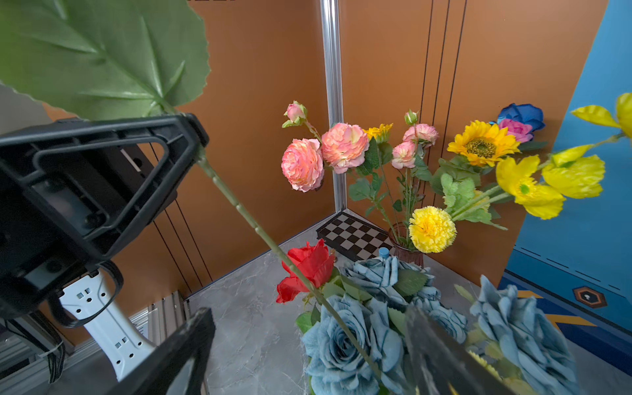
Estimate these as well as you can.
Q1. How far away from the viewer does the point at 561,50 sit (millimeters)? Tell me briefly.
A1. In camera coordinates, the point at 561,50 has a depth of 387 mm.

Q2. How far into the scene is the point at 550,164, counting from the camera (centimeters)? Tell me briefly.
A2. The estimated depth of the point at 550,164 from the camera is 22.9 cm.

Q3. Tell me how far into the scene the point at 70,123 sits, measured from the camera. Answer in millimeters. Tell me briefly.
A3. The point at 70,123 lies at roughly 102 mm from the camera.

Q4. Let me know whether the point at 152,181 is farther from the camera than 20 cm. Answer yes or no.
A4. no

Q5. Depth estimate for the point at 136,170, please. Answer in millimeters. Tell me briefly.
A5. Looking through the camera, the point at 136,170 is about 137 mm away.

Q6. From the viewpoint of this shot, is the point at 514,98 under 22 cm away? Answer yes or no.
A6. no

